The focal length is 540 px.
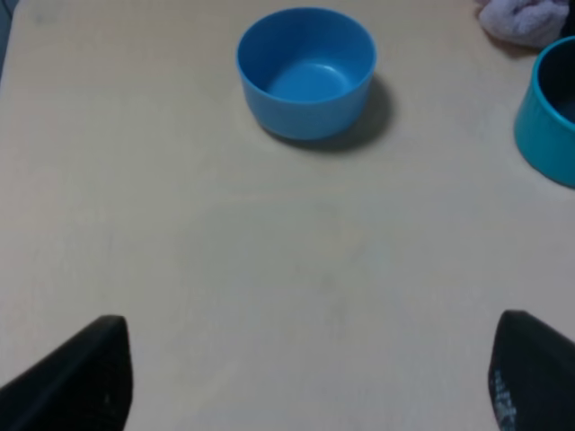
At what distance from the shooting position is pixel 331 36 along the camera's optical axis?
480mm

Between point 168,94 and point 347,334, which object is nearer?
point 347,334

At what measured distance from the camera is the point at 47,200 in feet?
1.46

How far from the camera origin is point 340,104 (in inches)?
16.68

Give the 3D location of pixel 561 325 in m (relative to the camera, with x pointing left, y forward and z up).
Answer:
(-0.184, 0.368, -0.076)

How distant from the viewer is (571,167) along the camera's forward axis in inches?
16.19

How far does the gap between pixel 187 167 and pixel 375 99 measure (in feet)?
0.60

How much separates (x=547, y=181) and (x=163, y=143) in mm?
320

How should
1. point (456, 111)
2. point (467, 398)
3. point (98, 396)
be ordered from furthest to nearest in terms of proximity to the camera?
point (456, 111)
point (467, 398)
point (98, 396)

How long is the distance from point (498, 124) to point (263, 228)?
8.96 inches

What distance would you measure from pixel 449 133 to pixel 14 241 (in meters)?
0.36

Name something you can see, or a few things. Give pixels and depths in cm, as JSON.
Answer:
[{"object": "handleless blue bowl", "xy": [305, 73], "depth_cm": 49.9}]

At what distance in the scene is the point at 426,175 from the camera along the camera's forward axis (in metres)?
0.45

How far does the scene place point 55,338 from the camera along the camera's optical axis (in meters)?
0.38

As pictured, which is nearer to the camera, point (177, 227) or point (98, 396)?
point (98, 396)

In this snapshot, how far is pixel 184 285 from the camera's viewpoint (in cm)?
39.8

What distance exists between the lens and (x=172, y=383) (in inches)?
13.99

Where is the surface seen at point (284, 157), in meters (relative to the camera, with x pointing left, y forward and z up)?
(0.002, 0.465, 0.046)
